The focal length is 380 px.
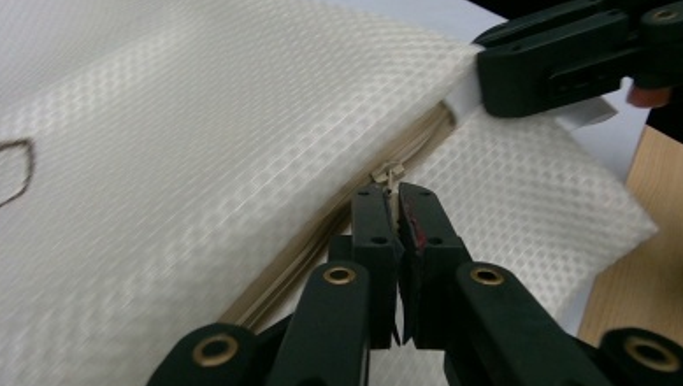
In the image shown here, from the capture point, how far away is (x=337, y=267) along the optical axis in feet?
0.23

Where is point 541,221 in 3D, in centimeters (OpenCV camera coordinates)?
(7.3, 1.1, 13.6)

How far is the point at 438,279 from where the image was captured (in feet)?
0.24

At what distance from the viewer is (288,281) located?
9.7 cm

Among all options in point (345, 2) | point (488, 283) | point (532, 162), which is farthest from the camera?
point (345, 2)

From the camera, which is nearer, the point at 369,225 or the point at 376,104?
the point at 369,225

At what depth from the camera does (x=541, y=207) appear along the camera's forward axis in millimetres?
136

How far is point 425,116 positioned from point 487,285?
0.07 metres

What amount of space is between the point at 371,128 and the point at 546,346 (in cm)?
7.6

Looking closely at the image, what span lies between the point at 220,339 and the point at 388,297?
3.3cm

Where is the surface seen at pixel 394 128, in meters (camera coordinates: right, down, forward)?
(0.016, -0.019, 0.114)

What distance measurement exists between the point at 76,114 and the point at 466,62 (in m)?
0.15

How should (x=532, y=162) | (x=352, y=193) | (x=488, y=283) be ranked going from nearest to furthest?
(x=488, y=283), (x=352, y=193), (x=532, y=162)

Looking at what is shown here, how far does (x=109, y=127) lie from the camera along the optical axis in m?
0.15

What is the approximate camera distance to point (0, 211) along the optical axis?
0.14m

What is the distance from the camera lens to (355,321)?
0.192ft

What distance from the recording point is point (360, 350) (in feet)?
0.18

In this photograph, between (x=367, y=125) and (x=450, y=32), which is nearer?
(x=367, y=125)

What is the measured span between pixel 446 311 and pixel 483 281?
13 mm

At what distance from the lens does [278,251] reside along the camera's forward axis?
9.7 centimetres

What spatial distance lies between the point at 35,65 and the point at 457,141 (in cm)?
19.1

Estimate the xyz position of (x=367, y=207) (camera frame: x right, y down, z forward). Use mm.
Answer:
(6, 3, 88)

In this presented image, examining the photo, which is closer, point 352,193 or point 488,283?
point 488,283
